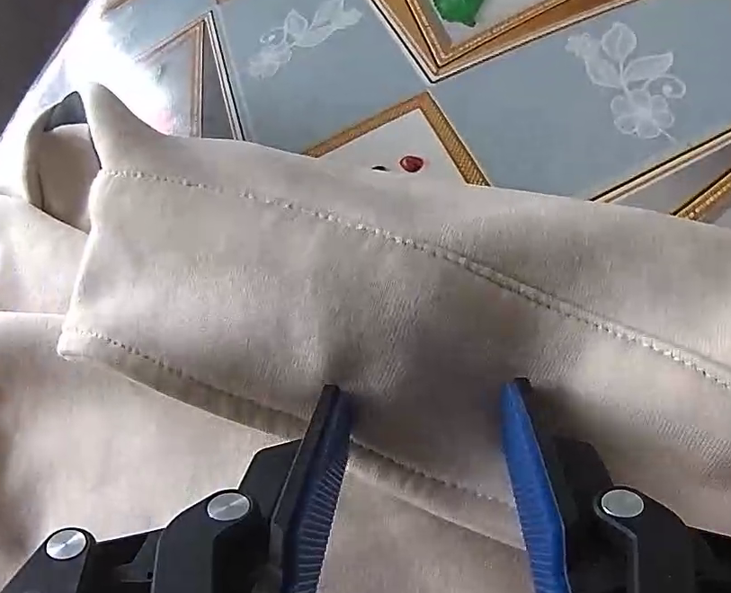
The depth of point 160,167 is 14.8 centimetres.
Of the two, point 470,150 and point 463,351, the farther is point 470,150.
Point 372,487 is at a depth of 12.5 centimetres.
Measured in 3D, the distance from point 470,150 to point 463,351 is 8.6 centimetres.
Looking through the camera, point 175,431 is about 15.0 centimetres away.
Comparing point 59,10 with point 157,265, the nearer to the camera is point 157,265.
